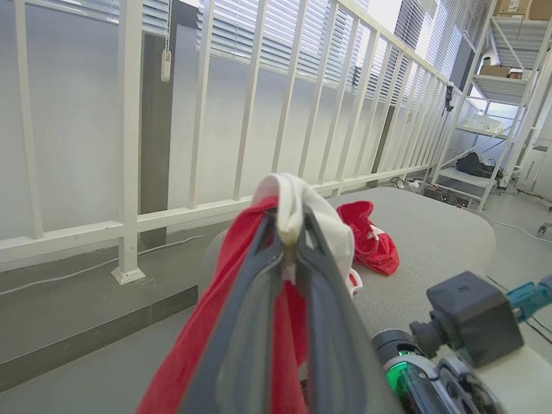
Question: Say which is nearer to the lens: point (162, 138) or point (317, 92).
Answer: point (162, 138)

Question: What's the additional depth of point (411, 152) compared with point (50, 156), in mm? Number only.
Answer: 1892

Question: How far back from the lens is point (5, 245), in mm? Number only.
Answer: 575

Question: Guess how far point (412, 290) is from the lens. Measure in mm. Number only.
Answer: 542

